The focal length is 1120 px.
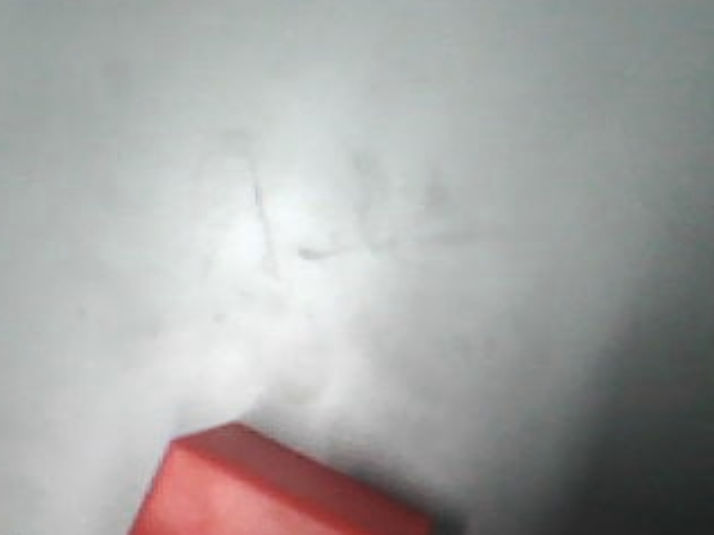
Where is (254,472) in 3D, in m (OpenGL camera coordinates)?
(-0.013, -0.026, -0.139)

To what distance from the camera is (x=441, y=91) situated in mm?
171

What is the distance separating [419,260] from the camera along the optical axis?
0.171 metres

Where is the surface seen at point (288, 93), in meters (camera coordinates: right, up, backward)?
(-0.010, 0.027, -0.173)

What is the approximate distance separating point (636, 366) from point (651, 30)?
1.93 inches

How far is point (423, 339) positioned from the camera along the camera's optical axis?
17.2 cm

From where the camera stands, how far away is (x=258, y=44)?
0.173 m

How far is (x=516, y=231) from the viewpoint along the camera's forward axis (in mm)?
171

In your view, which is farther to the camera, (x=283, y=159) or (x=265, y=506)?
(x=283, y=159)

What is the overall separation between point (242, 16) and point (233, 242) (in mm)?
35

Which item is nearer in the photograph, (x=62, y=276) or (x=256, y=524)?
(x=256, y=524)

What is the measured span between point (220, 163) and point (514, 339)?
0.172 feet

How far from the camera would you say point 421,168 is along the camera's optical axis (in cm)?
17.1

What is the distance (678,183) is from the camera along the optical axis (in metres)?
0.170

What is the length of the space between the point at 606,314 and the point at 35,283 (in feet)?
0.292

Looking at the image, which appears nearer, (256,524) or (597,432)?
(256,524)

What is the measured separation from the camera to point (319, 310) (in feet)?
0.565

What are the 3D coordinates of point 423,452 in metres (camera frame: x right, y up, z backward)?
(0.010, -0.028, -0.172)

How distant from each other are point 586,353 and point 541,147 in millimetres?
31

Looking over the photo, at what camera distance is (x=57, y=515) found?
17.7cm

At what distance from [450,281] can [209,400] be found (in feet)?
0.137
